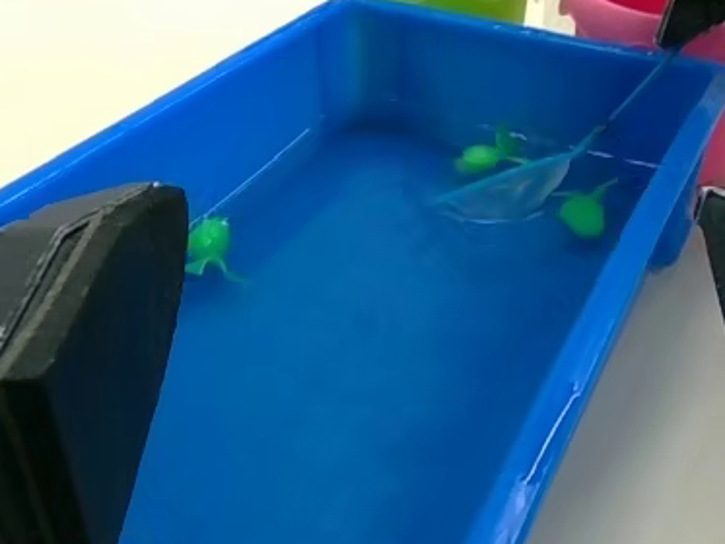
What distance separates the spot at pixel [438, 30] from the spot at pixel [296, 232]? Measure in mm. 116 mm
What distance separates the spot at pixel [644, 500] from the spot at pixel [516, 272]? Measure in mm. 110 mm
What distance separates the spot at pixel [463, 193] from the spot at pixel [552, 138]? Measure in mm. 48 mm
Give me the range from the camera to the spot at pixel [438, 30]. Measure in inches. 14.0 in
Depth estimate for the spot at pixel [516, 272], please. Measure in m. 0.314 m
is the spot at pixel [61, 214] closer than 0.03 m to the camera no
